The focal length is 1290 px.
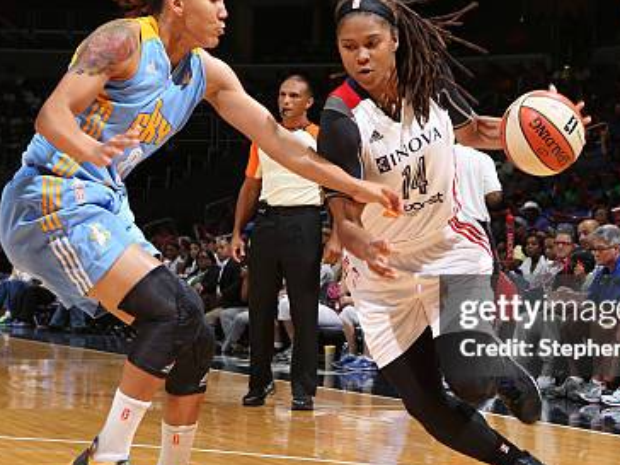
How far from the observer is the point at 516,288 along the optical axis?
10778 mm

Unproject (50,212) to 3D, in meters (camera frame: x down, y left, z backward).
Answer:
(-0.07, 0.86, -4.30)

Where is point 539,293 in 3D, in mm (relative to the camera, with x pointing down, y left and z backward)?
(511, -1908, -10681)

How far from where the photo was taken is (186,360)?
15.0 feet

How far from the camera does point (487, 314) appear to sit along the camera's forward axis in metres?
4.93

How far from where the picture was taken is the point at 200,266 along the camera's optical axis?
614 inches

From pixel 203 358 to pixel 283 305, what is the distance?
327 inches

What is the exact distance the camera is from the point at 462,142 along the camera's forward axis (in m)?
5.03

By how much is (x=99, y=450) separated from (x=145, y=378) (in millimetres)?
278

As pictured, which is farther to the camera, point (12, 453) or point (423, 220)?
point (12, 453)

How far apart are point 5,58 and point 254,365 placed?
26.9 m

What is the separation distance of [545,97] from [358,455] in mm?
2279

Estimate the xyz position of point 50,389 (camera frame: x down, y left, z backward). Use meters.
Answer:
(1.15, 1.90, -9.52)

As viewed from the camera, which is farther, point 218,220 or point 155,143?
point 218,220

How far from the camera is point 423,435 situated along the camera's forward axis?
7374 mm

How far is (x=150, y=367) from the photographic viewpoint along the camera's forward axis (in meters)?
4.26

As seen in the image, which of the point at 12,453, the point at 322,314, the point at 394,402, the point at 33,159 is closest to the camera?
the point at 33,159

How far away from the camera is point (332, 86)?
99.9ft

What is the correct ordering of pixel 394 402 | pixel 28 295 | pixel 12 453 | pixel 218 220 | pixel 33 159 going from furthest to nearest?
pixel 218 220, pixel 28 295, pixel 394 402, pixel 12 453, pixel 33 159

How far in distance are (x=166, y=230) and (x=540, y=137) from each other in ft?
65.3

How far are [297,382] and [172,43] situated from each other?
433 centimetres

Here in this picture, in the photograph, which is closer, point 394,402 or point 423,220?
point 423,220

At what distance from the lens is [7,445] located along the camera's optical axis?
20.9 ft
